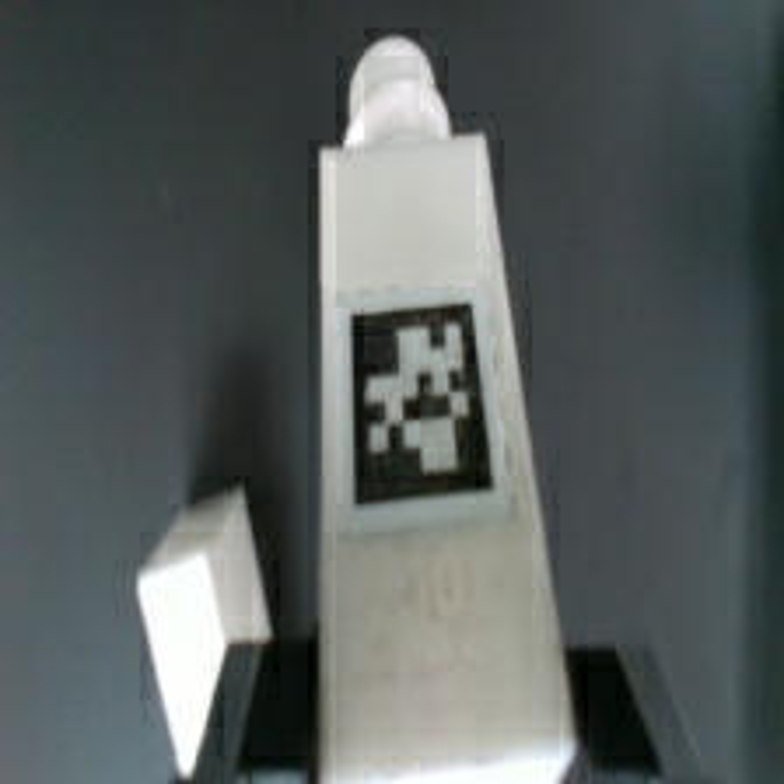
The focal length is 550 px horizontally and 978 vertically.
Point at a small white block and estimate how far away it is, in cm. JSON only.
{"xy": [201, 593], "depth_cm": 15.0}
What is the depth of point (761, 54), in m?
0.154
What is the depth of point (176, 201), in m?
0.169
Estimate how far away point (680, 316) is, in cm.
16.4
